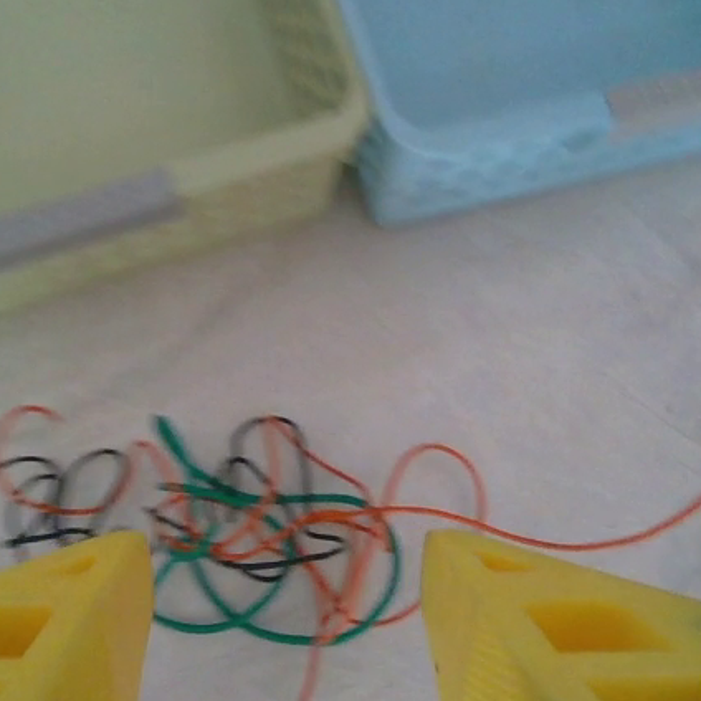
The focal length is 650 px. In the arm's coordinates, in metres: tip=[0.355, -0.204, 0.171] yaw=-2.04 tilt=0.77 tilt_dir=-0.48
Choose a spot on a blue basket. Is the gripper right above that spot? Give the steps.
Blue basket: at (523, 78)
Spot straight below the gripper: (278, 546)
Offset right in the image: about 0.108 m
Offset up in the image: about 0.190 m
Image right, in the arm's axes = (cos(yaw), sin(yaw)) = (cos(-2.04), sin(-2.04)) = (-0.452, -0.892)
Image up, in the arm's axes = (-sin(yaw), cos(yaw)) = (0.892, -0.452)
Move = offset right * image right + offset up * image up = 0.108 * (-0.452, -0.892) + 0.190 * (0.892, -0.452) = (0.121, -0.182) m
Target = tip + move = (0.355, -0.204) + (0.121, -0.182) = (0.476, -0.386) m
Distance to move = sqrt(0.121^2 + (-0.182)^2) = 0.219 m
Lined up (within 0.02 m)? 0.219 >= 0.02, so no
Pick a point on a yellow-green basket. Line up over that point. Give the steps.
Yellow-green basket: at (15, 111)
Spot straight below the gripper: (278, 546)
Offset right in the image: about -0.111 m
Offset up in the image: about 0.178 m
Image right, in the arm's axes = (cos(yaw), sin(yaw)) = (cos(-2.04), sin(-2.04)) = (-0.452, -0.892)
Image up, in the arm's axes = (-sin(yaw), cos(yaw)) = (0.892, -0.452)
Move = offset right * image right + offset up * image up = -0.111 * (-0.452, -0.892) + 0.178 * (0.892, -0.452) = (0.209, 0.019) m
Target = tip + move = (0.355, -0.204) + (0.209, 0.019) = (0.564, -0.185) m
Distance to move = sqrt(0.209^2 + 0.019^2) = 0.210 m
Lined up before the move (within 0.02 m)? 0.210 >= 0.02, so no
